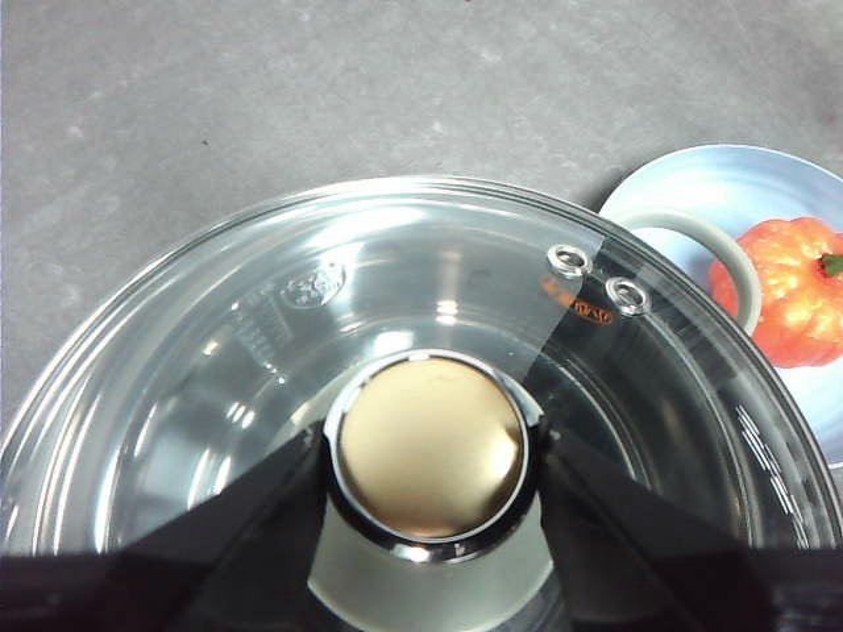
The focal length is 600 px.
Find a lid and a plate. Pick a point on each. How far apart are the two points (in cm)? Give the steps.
Lid: at (303, 303), depth ≈ 21.0 cm
Plate: at (739, 184), depth ≈ 39.0 cm
Gap across the image ≈ 25.7 cm
Depth gap = 39.0 - 21.0 = 18.0 cm
Distance = sqrt(gap across the image^2 + depth gap^2) = sqrt(25.7^2 + 18.0^2) = 31.4 cm
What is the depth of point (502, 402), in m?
0.119
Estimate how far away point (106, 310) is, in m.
0.189
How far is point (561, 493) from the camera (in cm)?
10.5
